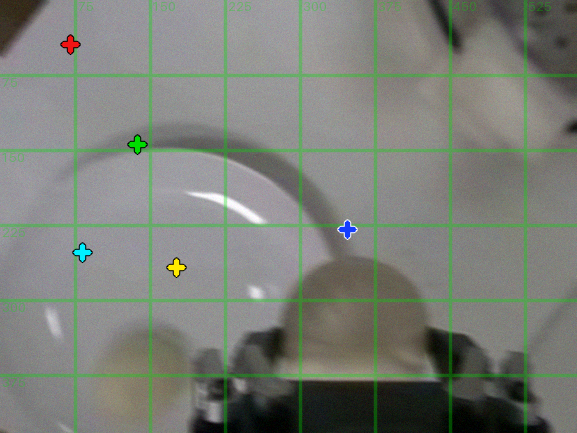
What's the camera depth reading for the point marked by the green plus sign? 425mm.
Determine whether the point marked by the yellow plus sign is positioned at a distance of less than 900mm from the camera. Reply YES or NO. YES.
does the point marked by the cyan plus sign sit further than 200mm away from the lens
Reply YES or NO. YES.
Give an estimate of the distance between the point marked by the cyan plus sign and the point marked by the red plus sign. 180mm.
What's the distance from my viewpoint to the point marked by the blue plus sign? 462mm.
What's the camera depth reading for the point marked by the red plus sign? 409mm.
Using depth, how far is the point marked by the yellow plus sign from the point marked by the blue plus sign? 172mm.
